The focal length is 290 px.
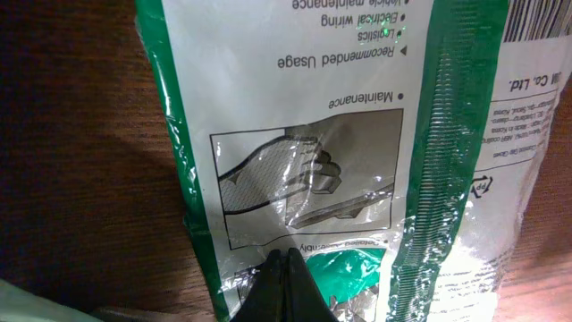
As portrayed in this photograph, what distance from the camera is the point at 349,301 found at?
10.4 centimetres

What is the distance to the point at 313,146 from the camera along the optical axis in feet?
0.247

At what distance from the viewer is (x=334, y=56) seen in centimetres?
6.8

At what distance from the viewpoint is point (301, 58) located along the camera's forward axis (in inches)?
2.61

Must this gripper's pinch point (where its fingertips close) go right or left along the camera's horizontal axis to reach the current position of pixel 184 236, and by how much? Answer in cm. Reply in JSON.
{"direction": "left", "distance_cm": 3.0}

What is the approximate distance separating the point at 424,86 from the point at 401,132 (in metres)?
0.013

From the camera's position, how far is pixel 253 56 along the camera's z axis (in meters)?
0.064

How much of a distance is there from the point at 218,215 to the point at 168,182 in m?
0.017

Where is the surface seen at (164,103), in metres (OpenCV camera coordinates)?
(-0.028, -0.013, 0.066)

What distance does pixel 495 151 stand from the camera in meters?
0.089

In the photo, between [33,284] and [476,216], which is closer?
[33,284]

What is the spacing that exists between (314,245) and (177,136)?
0.168 ft

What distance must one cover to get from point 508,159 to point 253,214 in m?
0.082

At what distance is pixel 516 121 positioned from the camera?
0.086m

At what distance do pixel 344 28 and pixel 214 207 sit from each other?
5.4cm

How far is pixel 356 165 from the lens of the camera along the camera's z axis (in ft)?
0.266

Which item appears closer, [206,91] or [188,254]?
[206,91]

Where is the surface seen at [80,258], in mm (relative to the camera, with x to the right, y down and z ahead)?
(-58, 27, 80)

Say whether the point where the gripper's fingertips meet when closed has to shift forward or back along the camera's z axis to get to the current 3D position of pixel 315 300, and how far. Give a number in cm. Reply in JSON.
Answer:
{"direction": "back", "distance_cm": 3.1}

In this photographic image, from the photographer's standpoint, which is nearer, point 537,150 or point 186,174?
point 186,174

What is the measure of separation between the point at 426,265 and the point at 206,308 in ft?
0.263

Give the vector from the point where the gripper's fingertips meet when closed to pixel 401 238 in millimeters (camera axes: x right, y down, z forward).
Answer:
(39, -8, 1)

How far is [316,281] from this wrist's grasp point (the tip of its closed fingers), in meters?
0.012

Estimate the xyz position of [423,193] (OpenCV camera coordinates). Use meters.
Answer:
(0.042, 0.010, 0.090)

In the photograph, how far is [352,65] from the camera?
0.228ft
